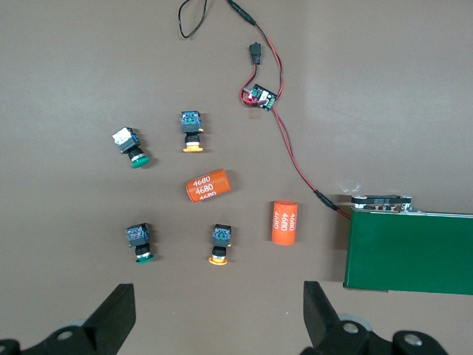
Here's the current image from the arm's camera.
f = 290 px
Give me the fingertip distance to the orange cylinder near (x=212, y=184).
1: 39.3cm 2: 23.6cm 3: 65.6cm 4: 14.1cm
1: 39.3cm
